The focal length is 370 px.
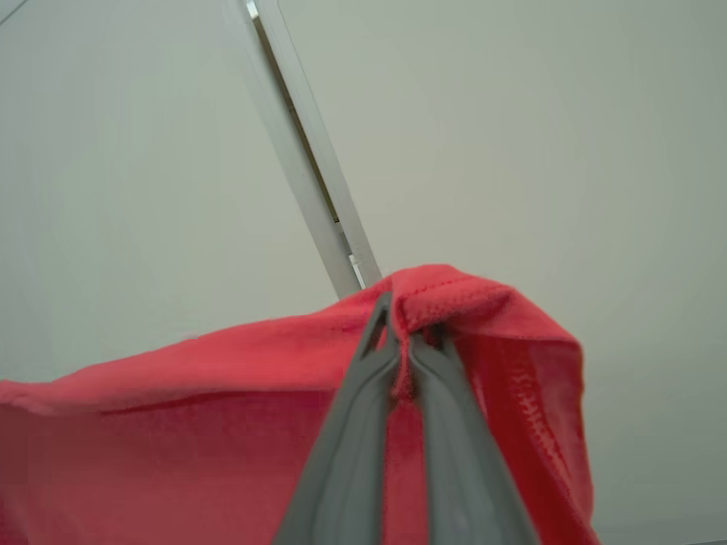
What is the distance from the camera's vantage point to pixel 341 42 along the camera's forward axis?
493 millimetres

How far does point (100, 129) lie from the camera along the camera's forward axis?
641 mm

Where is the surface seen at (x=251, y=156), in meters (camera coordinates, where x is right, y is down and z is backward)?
(-0.169, -0.177, -0.582)

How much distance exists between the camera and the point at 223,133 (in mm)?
583

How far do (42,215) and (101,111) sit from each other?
0.258 meters

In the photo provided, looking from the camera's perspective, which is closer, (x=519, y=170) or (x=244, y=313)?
(x=519, y=170)

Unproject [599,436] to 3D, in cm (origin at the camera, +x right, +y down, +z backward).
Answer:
(36.7, 25.6, -54.6)

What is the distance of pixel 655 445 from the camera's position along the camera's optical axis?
526mm

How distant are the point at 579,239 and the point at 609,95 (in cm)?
17.9

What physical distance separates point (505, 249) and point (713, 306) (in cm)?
28.3

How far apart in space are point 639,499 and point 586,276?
0.397 m

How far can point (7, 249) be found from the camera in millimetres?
788

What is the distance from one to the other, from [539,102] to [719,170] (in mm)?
232

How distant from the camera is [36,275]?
786mm

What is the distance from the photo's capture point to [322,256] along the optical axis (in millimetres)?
600

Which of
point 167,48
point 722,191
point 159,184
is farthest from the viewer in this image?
point 159,184

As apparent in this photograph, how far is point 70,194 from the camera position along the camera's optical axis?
700 mm

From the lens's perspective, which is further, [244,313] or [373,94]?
[244,313]

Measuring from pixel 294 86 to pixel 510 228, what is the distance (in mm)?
360

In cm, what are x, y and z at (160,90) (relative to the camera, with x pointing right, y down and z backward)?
(-31.2, -28.1, -59.0)

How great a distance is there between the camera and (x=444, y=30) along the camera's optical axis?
453 mm

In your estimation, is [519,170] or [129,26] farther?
[129,26]

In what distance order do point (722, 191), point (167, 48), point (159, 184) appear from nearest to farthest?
point (722, 191) < point (167, 48) < point (159, 184)
